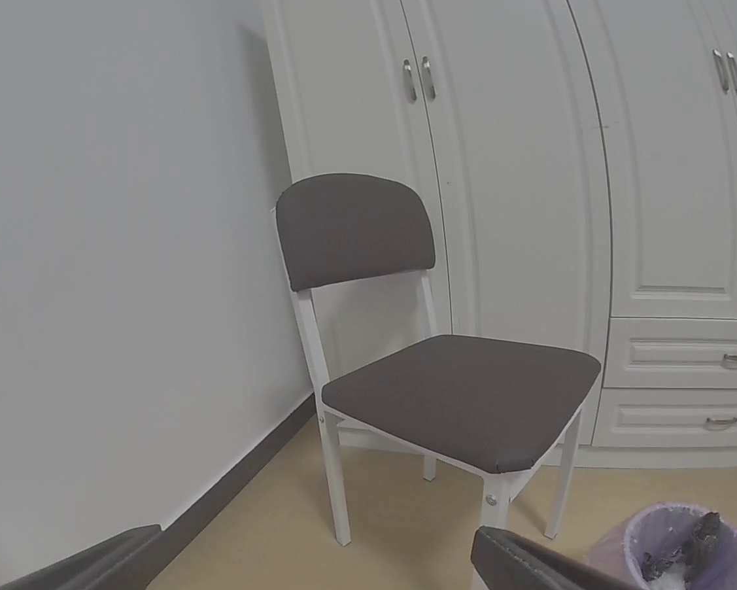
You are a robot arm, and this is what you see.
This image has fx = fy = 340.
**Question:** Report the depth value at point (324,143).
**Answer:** 91.2 centimetres

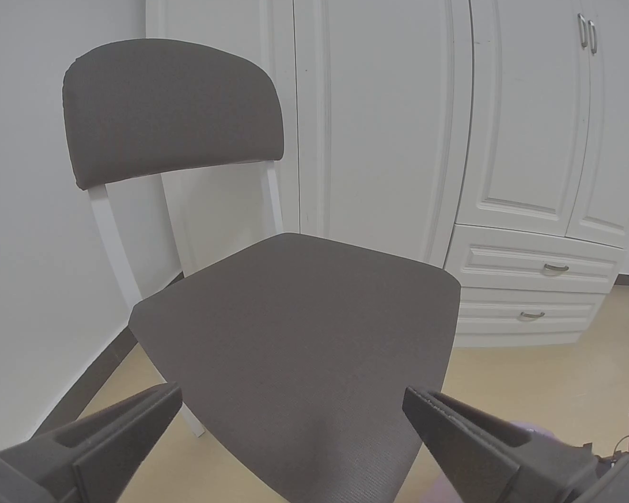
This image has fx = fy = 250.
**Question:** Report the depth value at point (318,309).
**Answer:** 29.0 centimetres

